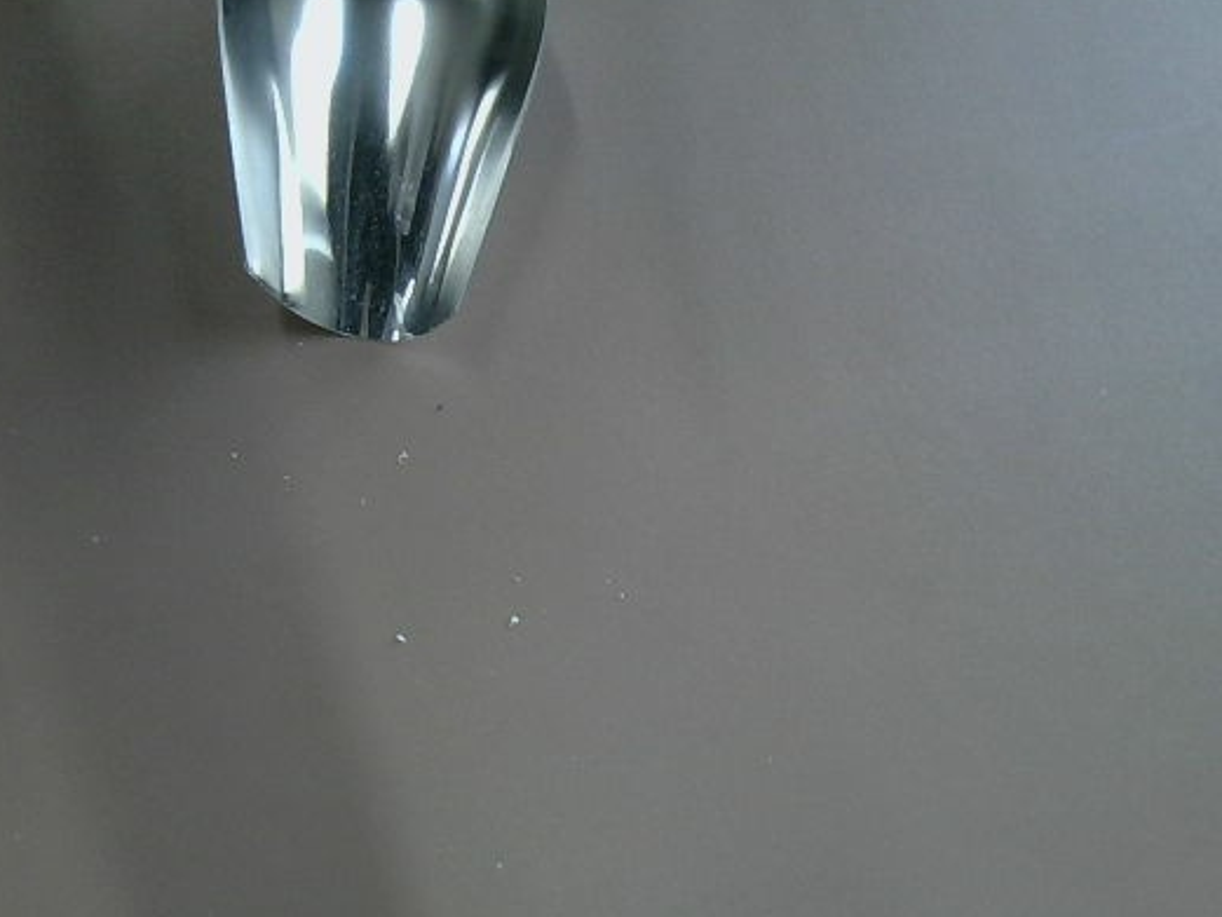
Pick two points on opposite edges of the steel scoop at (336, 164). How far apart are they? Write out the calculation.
True size ≈ 8.3 cm
Endpoints: (233, 164), (510, 164)
Size in pixels = 510 - 233 = 277 px
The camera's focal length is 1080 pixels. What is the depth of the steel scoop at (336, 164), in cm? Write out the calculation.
Distance = focal length × true size / size in pixels = 1080 × 8.3 / 277 = 32.4 cm
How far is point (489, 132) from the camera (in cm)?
33.4
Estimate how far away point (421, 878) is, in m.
0.38
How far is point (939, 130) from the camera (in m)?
0.37
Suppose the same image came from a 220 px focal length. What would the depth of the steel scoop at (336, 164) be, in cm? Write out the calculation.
Distance = focal length × true size / size in pixels = 220 × 8.3 / 277 = 6.6 cm
